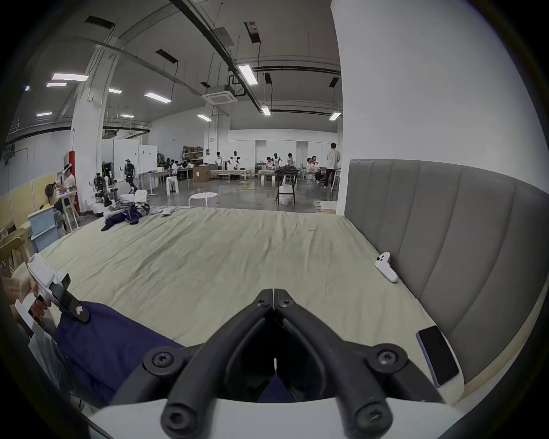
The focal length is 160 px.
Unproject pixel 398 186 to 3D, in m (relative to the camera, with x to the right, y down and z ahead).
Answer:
(0.440, -0.118, 0.462)

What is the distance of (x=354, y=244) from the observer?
2.135 feet

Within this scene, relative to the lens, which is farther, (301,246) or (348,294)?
(301,246)

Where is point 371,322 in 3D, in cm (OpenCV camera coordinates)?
(22.5, 23.8, 28.5)

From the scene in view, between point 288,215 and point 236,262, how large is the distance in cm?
57.7

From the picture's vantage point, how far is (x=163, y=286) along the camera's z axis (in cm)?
37.0

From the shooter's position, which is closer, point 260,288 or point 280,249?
point 260,288

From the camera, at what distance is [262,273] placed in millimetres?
471

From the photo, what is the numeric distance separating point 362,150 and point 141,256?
1320 millimetres

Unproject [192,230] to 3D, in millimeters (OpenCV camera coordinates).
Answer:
(-403, 53, 731)

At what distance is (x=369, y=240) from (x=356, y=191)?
31.1cm

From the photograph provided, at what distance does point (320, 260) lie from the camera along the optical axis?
0.542m

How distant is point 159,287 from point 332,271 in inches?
20.80

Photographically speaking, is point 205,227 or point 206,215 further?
point 206,215

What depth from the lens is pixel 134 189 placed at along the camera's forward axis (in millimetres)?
3099

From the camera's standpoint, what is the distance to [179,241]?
62.1 centimetres

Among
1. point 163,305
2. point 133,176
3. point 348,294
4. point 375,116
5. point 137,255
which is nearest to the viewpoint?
point 163,305

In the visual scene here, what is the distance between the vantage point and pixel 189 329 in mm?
264

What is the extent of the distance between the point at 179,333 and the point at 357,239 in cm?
75.8

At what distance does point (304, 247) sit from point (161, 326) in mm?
542

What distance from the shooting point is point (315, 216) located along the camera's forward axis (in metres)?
1.031

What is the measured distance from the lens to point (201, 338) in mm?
249

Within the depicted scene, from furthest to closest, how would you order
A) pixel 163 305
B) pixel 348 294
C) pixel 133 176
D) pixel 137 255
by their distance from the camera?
1. pixel 133 176
2. pixel 137 255
3. pixel 348 294
4. pixel 163 305
